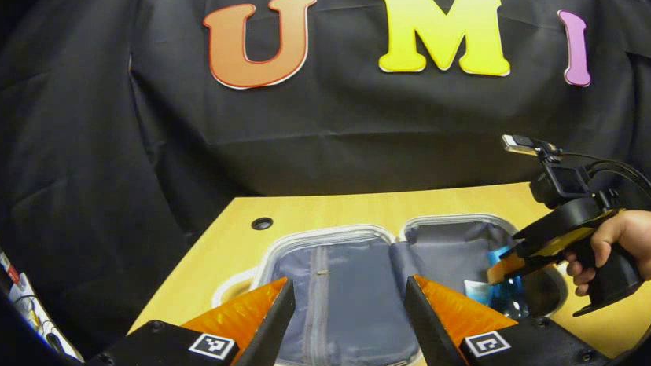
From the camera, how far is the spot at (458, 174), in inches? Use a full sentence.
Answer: The spot at (458, 174) has a depth from the camera of 23.8 inches.
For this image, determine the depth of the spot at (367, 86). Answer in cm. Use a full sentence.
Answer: The spot at (367, 86) appears at a camera distance of 51.2 centimeters.
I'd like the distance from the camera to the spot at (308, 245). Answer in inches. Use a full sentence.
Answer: Relative to the camera, the spot at (308, 245) sits at a depth of 15.6 inches.
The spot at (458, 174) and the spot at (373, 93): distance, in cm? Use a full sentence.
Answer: In the real scene, the spot at (458, 174) and the spot at (373, 93) are separated by 34.0 centimeters, point to point.
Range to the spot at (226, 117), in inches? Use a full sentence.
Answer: The distance from the camera to the spot at (226, 117) is 22.7 inches.
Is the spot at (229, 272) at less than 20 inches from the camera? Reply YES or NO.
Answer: YES.
